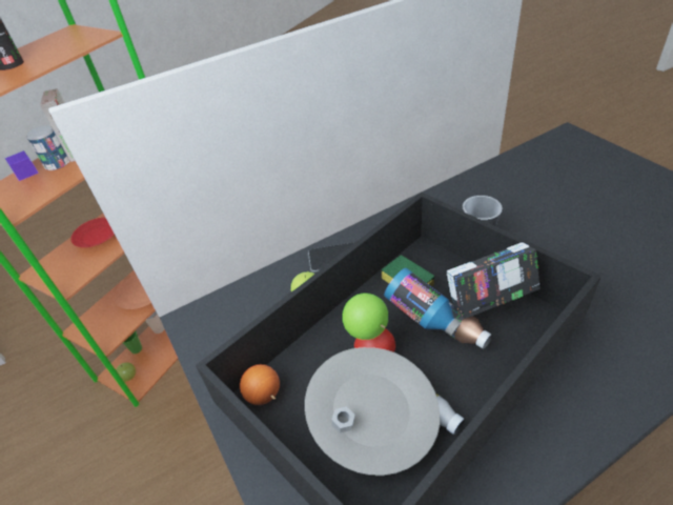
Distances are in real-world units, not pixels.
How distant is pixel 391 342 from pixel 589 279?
36.6 centimetres

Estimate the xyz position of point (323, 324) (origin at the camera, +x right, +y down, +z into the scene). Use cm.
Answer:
(-2.7, 14.6, 101.3)

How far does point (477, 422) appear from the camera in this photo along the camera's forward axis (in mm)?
710

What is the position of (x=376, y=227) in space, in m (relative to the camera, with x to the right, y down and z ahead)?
(0.084, -0.051, 1.034)

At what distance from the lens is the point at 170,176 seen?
1.176 metres

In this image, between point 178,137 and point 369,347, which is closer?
point 369,347

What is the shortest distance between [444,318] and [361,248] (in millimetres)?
226

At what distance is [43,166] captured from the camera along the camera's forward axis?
1493 millimetres

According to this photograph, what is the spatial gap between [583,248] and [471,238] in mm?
263

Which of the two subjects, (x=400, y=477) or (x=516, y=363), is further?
(x=516, y=363)

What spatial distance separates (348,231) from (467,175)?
0.377 meters

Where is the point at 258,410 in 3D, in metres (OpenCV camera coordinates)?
(-0.139, 0.281, 0.886)

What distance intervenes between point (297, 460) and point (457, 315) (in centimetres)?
40.5

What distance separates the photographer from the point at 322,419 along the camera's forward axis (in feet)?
2.579

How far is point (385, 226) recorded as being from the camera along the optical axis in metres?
1.041

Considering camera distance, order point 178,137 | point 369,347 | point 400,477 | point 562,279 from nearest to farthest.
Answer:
point 400,477 → point 369,347 → point 562,279 → point 178,137

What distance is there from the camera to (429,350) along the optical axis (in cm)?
94.3

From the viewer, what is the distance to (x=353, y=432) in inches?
30.79

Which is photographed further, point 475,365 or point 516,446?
point 475,365

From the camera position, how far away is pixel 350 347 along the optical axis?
0.965 metres

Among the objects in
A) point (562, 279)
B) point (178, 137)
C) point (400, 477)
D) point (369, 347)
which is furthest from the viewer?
point (178, 137)

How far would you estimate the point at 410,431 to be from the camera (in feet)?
2.581

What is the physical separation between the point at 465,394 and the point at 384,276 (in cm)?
30.7
